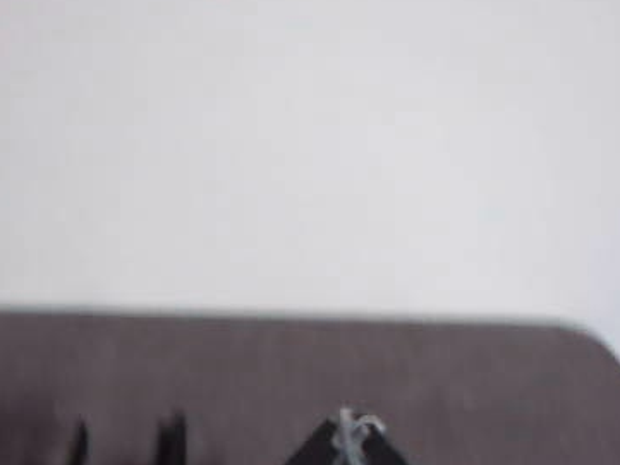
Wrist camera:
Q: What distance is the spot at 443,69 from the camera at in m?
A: 0.739
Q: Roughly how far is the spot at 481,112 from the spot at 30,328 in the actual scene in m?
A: 0.488
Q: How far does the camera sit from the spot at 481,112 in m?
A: 0.755
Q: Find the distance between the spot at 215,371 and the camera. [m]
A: 0.717
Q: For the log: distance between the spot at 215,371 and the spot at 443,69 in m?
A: 0.356
